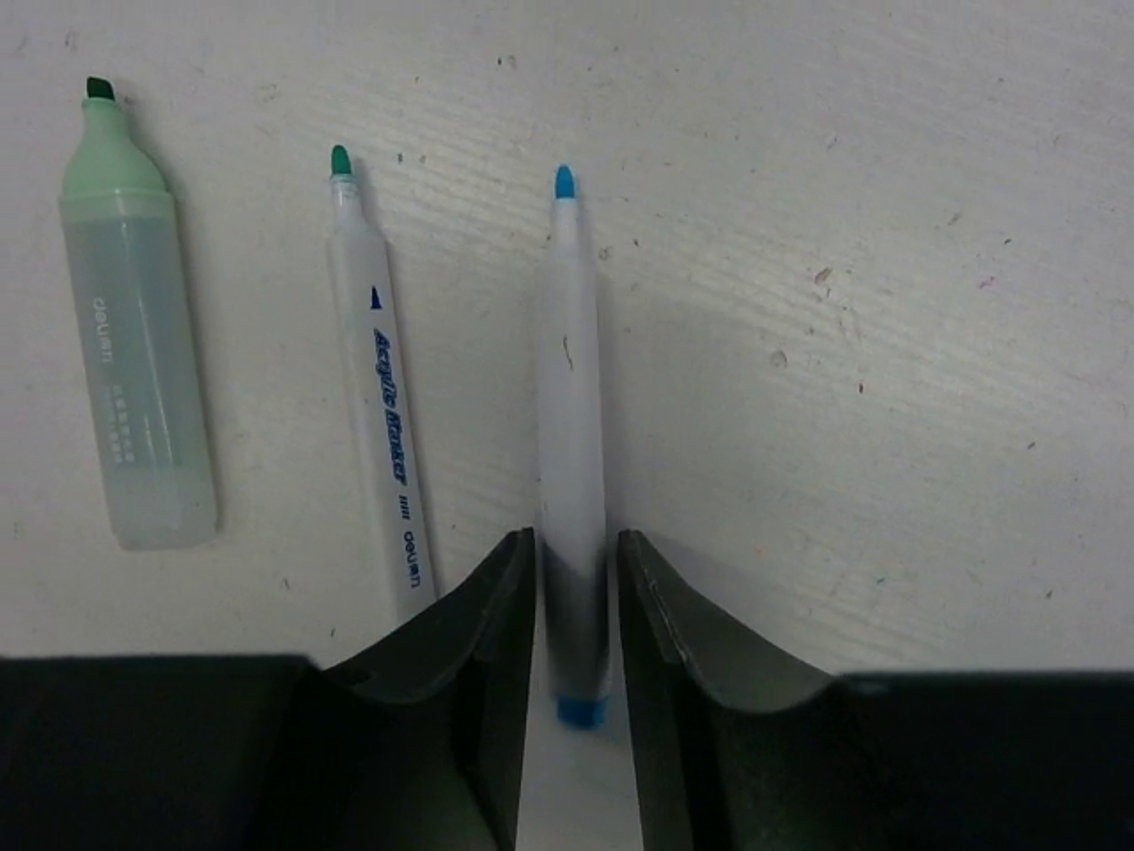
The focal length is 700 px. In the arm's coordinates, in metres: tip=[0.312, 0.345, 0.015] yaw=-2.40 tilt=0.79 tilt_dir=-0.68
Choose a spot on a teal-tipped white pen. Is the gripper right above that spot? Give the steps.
Teal-tipped white pen: pixel (381, 392)
Spot straight below the gripper: (574, 520)
Offset right in the image ≈ -0.042 m
Offset up in the image ≈ 0.027 m
Image right, in the arm's axes = (cos(yaw), sin(yaw)) = (cos(-2.40), sin(-2.40)) = (-0.737, -0.675)
Image up, in the arm's axes = (-sin(yaw), cos(yaw)) = (0.675, -0.737)
Move = offset right × image right + offset up × image up = -0.042 × (-0.737, -0.675) + 0.027 × (0.675, -0.737) = (0.049, 0.008) m
Target = tip + move = (0.312, 0.345) + (0.049, 0.008) = (0.361, 0.353) m
Distance to move = √(0.049² + 0.008²) = 0.050 m
Lined up (within 0.02 m)? 0.050 ≥ 0.02, so no
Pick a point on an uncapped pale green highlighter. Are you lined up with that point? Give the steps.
Uncapped pale green highlighter: pixel (133, 337)
Spot straight below the gripper: (574, 520)
Offset right in the image ≈ -0.096 m
Offset up in the image ≈ 0.039 m
Image right, in the arm's axes = (cos(yaw), sin(yaw)) = (cos(-2.40), sin(-2.40)) = (-0.737, -0.675)
Image up, in the arm's axes = (-sin(yaw), cos(yaw)) = (0.675, -0.737)
Move = offset right × image right + offset up × image up = -0.096 × (-0.737, -0.675) + 0.039 × (0.675, -0.737) = (0.097, 0.036) m
Target = tip + move = (0.312, 0.345) + (0.097, 0.036) = (0.409, 0.381) m
Distance to move = √(0.097² + 0.036²) = 0.103 m
Lined up (within 0.02 m)? 0.103 ≥ 0.02, so no
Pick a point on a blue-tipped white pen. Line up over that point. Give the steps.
Blue-tipped white pen: pixel (569, 406)
Spot straight below the gripper: (574, 520)
Offset right in the image ≈ 0.000 m
Offset up in the image ≈ 0.025 m
Image right, in the arm's axes = (cos(yaw), sin(yaw)) = (cos(-2.40), sin(-2.40)) = (-0.737, -0.675)
Image up, in the arm's axes = (-sin(yaw), cos(yaw)) = (0.675, -0.737)
Move = offset right × image right + offset up × image up = 0.000 × (-0.737, -0.675) + 0.025 × (0.675, -0.737) = (0.017, -0.018) m
Target = tip + move = (0.312, 0.345) + (0.017, -0.018) = (0.329, 0.327) m
Distance to move = √(0.017² + (-0.018)²) = 0.025 m
Lined up before the move (within 0.02 m)? 0.025 ≥ 0.02, so no
